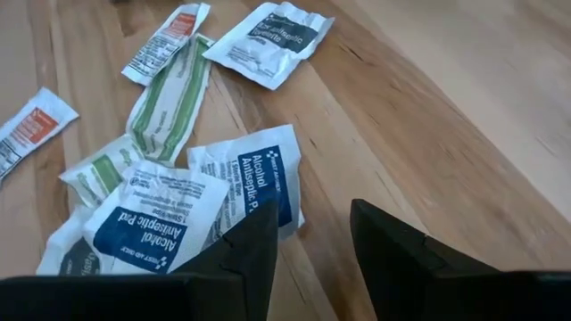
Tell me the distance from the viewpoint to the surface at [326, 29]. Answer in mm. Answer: 155 mm
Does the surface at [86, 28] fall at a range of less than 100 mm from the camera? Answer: No
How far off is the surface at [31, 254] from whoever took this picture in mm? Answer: 125 mm
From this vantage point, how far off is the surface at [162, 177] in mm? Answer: 126 mm
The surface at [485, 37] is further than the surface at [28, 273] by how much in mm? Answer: 23 mm
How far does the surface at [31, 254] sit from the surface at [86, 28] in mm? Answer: 145 mm
